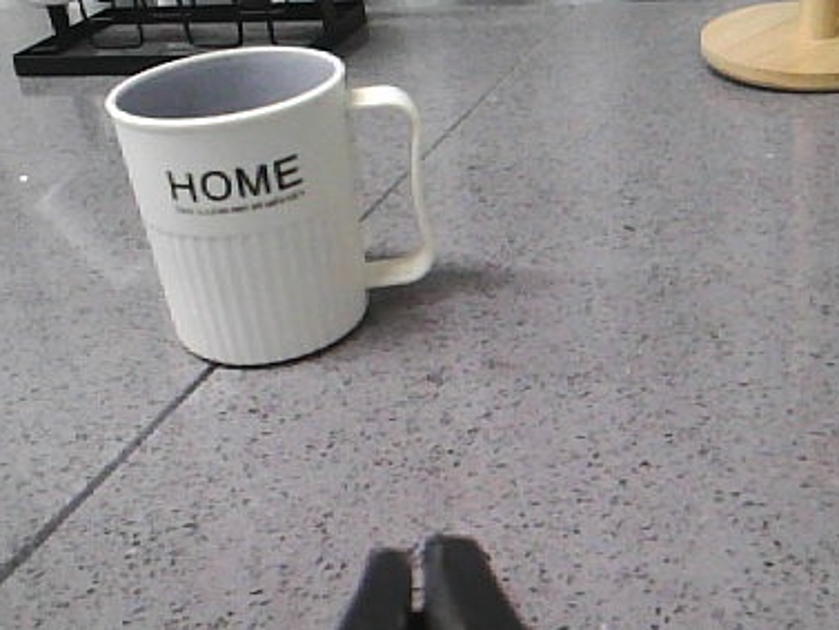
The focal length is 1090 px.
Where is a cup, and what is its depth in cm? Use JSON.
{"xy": [234, 139], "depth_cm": 34.9}
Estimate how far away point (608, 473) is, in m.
0.325
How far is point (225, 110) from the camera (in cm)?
41.1
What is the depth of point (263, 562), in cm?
30.7
